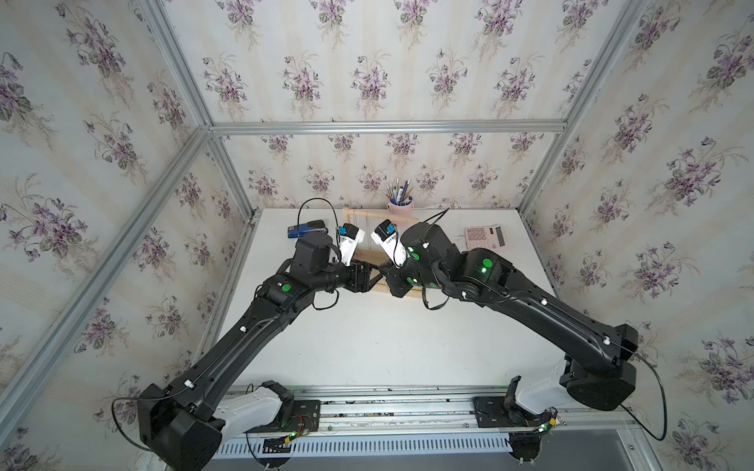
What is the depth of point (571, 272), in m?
0.995
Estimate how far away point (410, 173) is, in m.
1.142
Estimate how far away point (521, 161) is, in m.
1.100
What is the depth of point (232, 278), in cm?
105.1
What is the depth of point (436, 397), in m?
0.786
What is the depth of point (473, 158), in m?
1.096
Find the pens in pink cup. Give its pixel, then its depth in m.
(399, 195), 1.137 m
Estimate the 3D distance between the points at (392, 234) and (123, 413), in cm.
73.2
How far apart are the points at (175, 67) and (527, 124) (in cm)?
108.5
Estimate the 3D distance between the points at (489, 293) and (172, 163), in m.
0.873
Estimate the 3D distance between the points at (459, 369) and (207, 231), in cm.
91.9
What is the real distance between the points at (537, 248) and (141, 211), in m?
1.312
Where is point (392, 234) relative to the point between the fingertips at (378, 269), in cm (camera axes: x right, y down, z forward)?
2.7, -7.9, -10.9
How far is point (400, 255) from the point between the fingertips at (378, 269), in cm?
14.2
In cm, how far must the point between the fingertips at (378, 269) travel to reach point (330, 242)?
14.9
